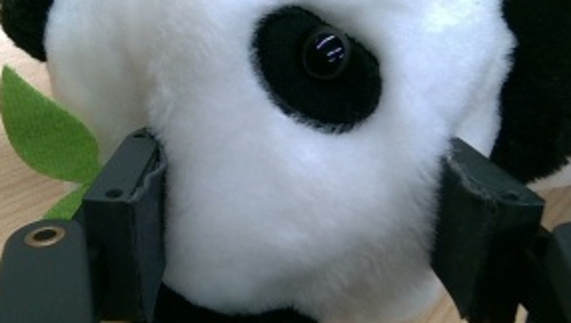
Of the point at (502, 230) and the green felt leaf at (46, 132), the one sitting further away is the green felt leaf at (46, 132).
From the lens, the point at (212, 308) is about 8 cm away.
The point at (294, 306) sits 8 cm from the camera.
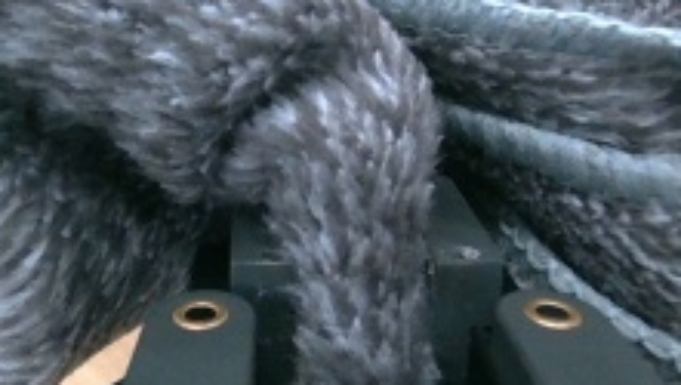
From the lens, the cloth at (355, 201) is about 8 cm away.
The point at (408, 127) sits 8 cm from the camera.
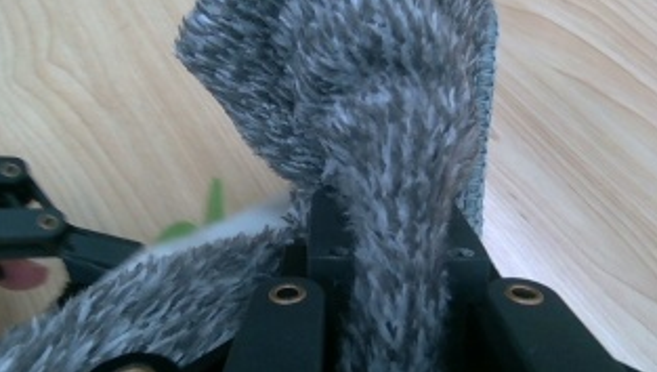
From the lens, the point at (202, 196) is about 23 cm away.
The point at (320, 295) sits 7 cm from the camera.
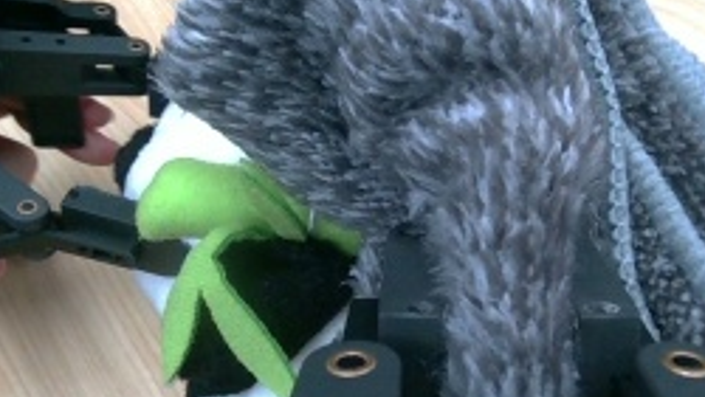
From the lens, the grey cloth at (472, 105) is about 8 cm away.
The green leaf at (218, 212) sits 15 cm from the camera.
